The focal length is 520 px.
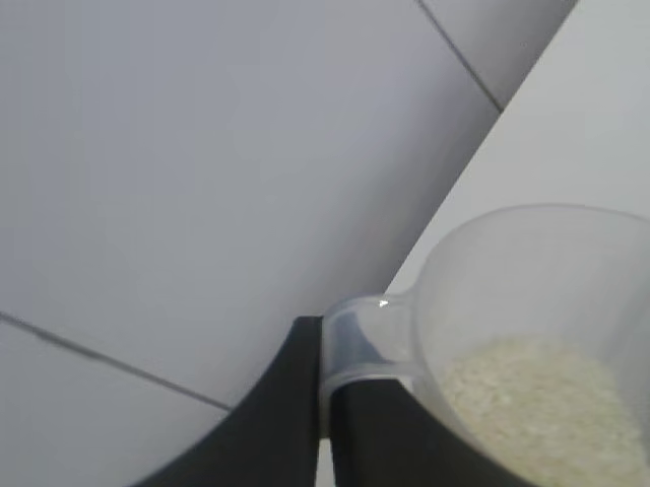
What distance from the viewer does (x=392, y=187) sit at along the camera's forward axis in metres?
0.50

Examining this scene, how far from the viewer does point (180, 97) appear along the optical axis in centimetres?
37.3

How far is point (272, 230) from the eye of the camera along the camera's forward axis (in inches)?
17.63

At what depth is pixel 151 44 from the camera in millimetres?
351

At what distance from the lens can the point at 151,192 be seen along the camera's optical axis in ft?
1.27

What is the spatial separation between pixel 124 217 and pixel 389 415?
0.34 meters

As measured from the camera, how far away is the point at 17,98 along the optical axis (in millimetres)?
328

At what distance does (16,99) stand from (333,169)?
239mm

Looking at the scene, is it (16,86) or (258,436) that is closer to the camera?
(258,436)

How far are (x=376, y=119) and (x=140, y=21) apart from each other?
20.6 cm

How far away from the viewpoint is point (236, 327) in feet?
1.51

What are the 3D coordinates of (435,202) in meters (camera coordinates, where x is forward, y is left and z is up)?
(0.533, -0.106, 0.028)

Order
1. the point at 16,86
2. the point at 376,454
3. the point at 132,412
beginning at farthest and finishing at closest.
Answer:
the point at 132,412 → the point at 16,86 → the point at 376,454

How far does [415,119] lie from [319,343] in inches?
16.01

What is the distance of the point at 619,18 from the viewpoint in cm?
40.4

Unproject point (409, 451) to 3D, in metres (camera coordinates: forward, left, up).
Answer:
(0.068, -0.010, -0.029)

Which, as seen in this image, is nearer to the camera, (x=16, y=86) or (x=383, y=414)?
(x=383, y=414)
